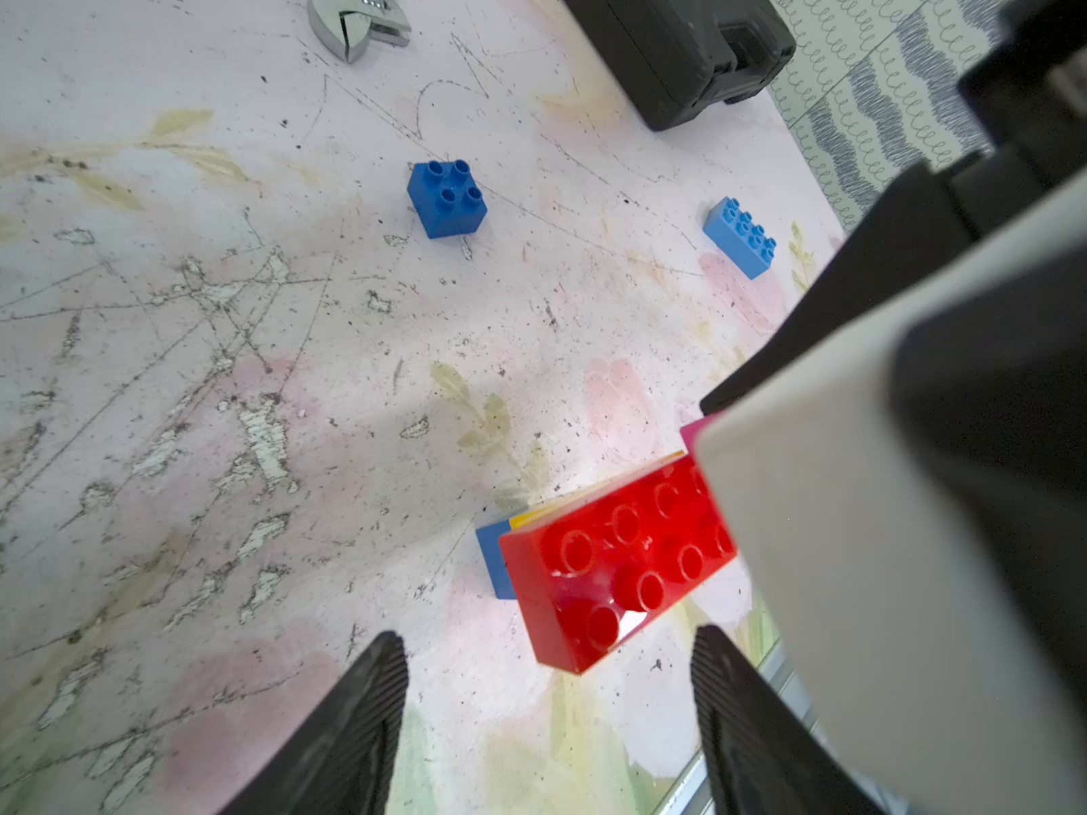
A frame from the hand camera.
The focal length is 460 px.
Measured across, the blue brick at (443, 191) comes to 35mm.
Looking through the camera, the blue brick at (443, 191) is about 244mm away.
